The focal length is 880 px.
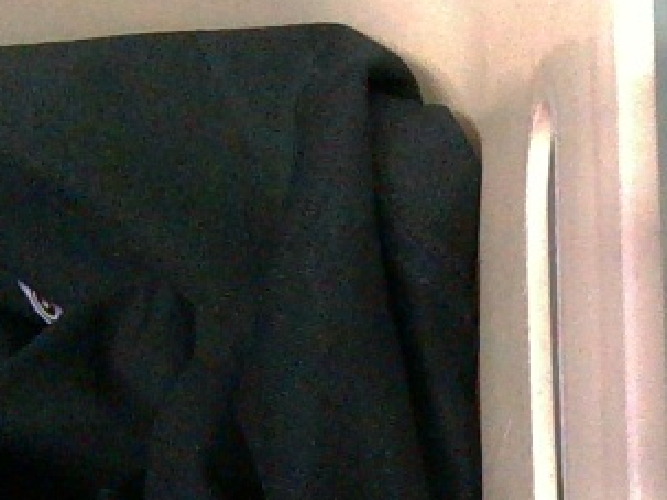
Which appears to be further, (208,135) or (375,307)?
(208,135)

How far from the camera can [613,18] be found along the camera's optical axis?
6.8 cm

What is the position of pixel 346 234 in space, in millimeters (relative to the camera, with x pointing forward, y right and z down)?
(168, 3, -3)

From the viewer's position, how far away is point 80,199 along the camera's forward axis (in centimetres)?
22.1

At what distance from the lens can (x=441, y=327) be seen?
6.77 inches

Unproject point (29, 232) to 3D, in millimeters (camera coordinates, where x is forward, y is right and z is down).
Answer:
(235, -74, -3)

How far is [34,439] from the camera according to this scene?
0.239 m

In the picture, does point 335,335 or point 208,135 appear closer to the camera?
point 335,335

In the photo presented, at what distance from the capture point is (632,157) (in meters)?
0.065

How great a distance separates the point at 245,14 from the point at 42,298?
0.304 ft

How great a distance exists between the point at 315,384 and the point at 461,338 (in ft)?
0.106

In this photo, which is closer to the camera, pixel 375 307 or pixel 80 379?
pixel 375 307

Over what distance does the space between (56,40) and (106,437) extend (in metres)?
0.100

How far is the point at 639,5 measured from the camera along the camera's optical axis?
0.067 metres

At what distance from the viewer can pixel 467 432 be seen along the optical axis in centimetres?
16.9

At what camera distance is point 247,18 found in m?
0.219

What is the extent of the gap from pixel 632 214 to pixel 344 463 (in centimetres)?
10.3

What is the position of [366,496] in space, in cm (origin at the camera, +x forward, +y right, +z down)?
(15.7, 0.6, 4.5)

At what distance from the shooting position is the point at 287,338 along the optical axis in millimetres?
164

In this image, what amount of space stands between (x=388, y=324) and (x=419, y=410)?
1.9cm
